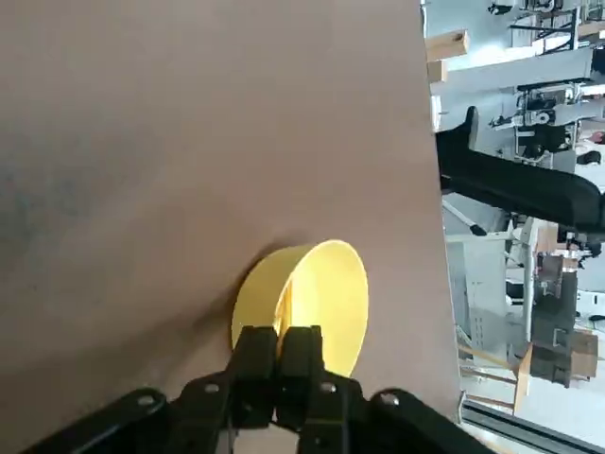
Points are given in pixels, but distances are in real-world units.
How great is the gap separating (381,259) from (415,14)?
30.3 cm

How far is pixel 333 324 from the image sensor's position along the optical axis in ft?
0.98

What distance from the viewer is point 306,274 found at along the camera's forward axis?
11.36 inches

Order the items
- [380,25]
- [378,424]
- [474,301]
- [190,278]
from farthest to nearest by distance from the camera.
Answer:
[474,301]
[380,25]
[190,278]
[378,424]

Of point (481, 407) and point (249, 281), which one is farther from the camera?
point (481, 407)

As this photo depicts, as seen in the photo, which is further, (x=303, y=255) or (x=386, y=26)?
(x=386, y=26)

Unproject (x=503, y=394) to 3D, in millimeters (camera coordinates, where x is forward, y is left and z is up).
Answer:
(2798, -1528, -1266)

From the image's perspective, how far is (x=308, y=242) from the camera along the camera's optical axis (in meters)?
0.30

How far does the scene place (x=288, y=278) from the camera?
0.693 feet

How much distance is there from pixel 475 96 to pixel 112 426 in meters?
2.62

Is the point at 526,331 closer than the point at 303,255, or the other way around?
the point at 303,255

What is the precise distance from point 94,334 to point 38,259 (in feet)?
0.14

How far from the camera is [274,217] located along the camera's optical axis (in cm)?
26.6

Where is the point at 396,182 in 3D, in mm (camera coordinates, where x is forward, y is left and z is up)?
(434, -108, 58)

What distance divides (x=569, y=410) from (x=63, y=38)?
3815 millimetres

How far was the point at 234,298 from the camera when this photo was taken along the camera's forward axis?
24.0cm

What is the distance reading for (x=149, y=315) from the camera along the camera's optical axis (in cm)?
19.2

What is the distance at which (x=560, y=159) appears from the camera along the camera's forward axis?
4.14 metres

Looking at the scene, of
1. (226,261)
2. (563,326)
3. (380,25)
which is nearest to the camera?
(226,261)

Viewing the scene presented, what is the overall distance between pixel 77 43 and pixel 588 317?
420.5cm

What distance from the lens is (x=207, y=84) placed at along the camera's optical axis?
0.21m

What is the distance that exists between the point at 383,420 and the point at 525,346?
2842 millimetres

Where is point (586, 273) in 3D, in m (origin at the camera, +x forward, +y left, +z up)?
(3.367, -2.613, -0.398)
